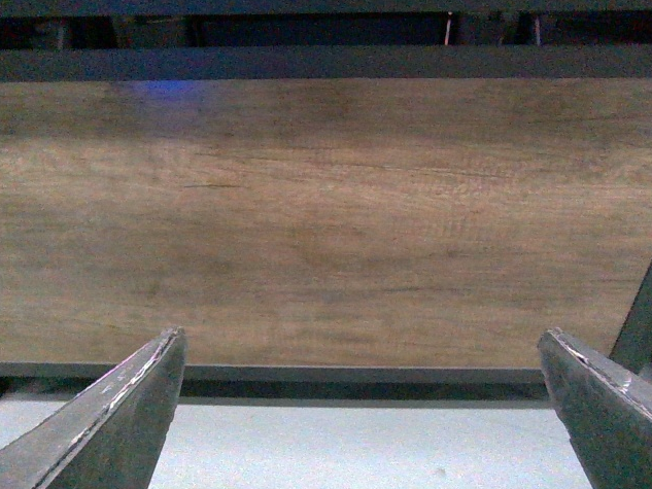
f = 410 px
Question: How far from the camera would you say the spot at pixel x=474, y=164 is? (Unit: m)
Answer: In this image, the depth of the spot at pixel x=474, y=164 is roughly 0.421 metres.

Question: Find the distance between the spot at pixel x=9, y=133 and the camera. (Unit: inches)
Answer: The z-distance from the camera to the spot at pixel x=9, y=133 is 16.6 inches.

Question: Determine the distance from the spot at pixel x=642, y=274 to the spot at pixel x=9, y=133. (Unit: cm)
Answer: As the crow flies, the spot at pixel x=642, y=274 to the spot at pixel x=9, y=133 is 71.9 centimetres.

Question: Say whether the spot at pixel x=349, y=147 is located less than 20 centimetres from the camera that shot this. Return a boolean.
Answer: false

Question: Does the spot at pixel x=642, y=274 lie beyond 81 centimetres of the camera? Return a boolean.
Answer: false

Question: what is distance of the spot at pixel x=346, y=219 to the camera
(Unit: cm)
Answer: The spot at pixel x=346, y=219 appears at a camera distance of 45.9 centimetres.

